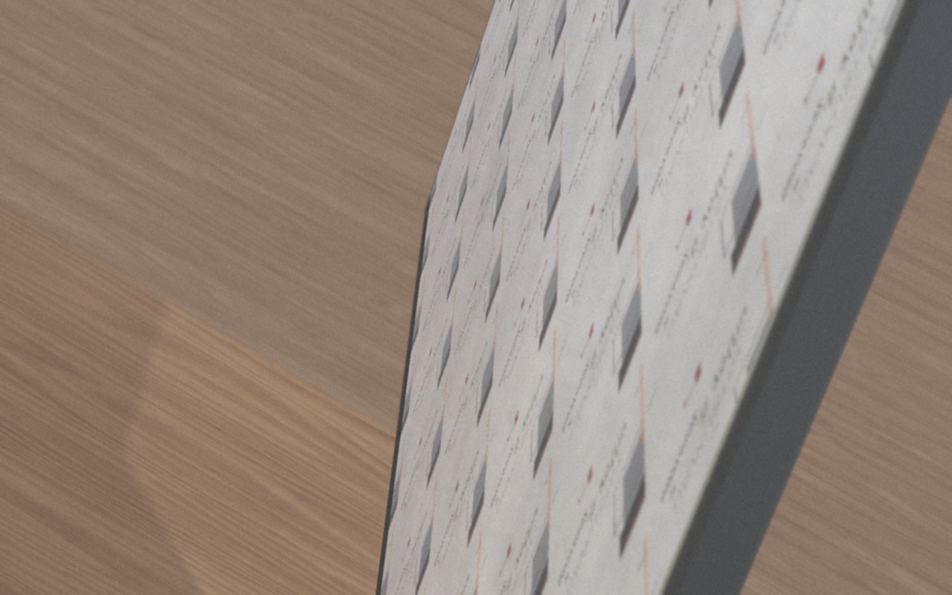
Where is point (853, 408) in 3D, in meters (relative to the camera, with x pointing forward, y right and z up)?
(2.918, 0.391, -0.115)

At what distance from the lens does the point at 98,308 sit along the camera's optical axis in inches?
42.27

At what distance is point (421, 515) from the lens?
2.378 feet

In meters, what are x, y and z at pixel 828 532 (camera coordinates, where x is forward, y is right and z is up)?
(2.684, 0.336, -0.223)

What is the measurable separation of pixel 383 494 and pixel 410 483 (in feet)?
0.816

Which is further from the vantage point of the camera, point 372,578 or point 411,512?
point 372,578

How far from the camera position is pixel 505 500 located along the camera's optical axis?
1.894 ft

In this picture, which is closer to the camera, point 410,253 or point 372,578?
point 372,578

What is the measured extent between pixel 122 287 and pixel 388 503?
297mm

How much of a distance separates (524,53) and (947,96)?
461 mm

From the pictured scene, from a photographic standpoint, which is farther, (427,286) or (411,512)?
(427,286)

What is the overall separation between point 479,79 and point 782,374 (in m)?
0.569

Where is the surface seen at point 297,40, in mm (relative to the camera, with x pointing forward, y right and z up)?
(3297, -208, 301)

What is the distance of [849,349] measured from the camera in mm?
3033

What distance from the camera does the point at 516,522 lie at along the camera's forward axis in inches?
21.76

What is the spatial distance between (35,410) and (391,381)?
1.684m

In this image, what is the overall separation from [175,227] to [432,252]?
1.920 meters

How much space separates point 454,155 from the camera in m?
0.943

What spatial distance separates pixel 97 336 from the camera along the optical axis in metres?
1.056

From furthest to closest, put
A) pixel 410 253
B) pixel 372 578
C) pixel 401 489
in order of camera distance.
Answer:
1. pixel 410 253
2. pixel 372 578
3. pixel 401 489

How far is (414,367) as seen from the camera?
86.2 cm

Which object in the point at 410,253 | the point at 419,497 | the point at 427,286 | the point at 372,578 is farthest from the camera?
the point at 410,253

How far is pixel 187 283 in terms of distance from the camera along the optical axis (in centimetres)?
272.4
